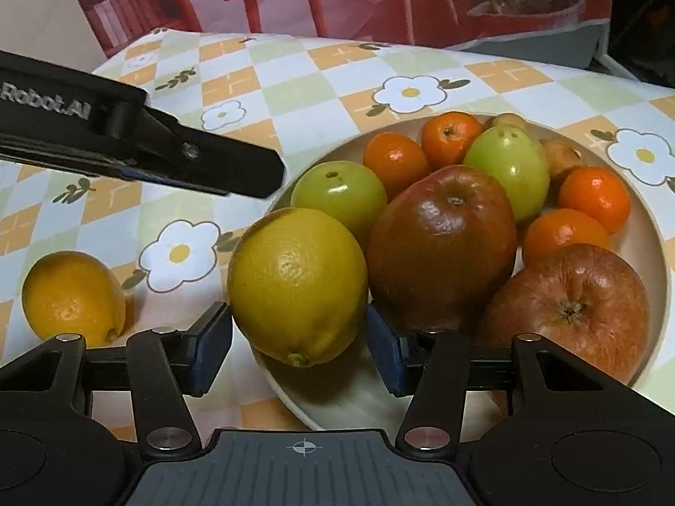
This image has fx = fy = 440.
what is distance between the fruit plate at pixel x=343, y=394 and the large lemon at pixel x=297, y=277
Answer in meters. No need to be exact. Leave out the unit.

0.06

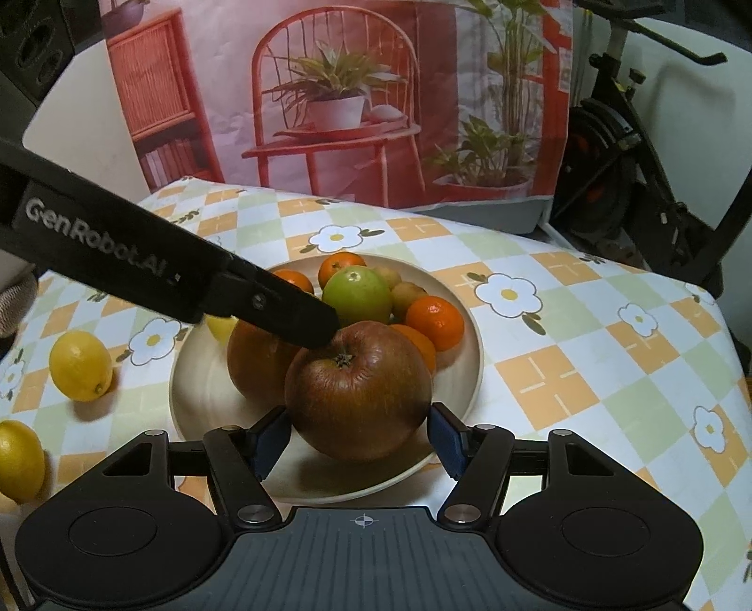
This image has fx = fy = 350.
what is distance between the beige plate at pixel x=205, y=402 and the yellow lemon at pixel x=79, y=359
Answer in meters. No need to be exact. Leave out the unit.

0.11

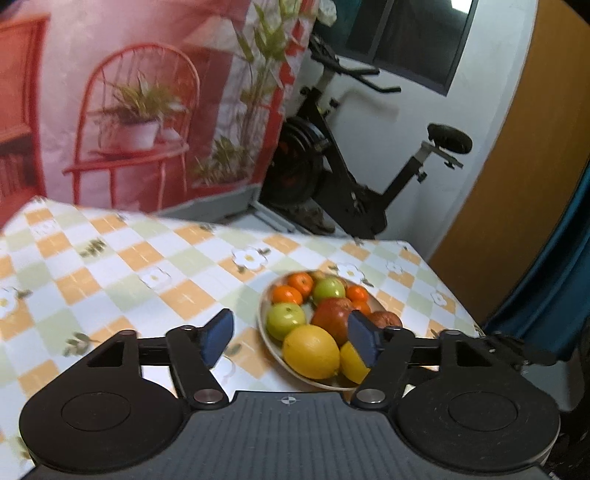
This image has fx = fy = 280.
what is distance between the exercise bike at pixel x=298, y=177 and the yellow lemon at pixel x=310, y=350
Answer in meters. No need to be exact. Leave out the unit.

1.20

